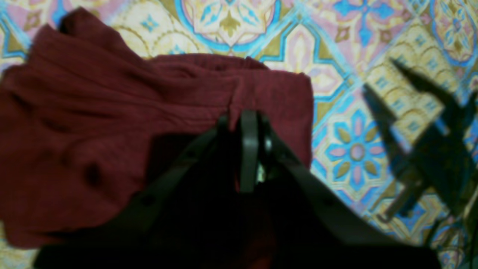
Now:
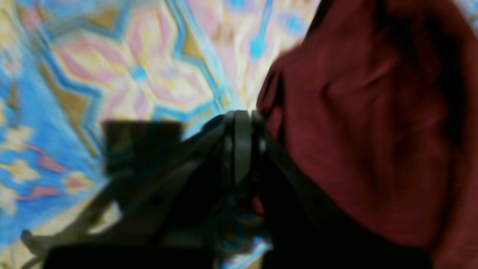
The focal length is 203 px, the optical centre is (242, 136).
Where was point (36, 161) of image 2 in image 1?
out of view
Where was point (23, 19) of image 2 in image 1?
out of view
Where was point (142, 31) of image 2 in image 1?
out of view
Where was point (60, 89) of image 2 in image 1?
out of view
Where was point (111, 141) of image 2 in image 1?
out of view
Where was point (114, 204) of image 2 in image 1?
out of view
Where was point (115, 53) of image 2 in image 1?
out of view
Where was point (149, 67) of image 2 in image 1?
out of view
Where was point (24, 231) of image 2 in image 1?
out of view
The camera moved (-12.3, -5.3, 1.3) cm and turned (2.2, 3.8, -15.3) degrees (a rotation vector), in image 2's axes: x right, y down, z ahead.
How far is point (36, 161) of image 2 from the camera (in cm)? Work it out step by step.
Match in image 1: out of view, so can't triangulate
Estimated depth ≈ 10.4 cm
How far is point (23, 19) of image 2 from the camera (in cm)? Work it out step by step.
Match in image 1: out of view, so can't triangulate
Estimated depth ≈ 10.0 cm
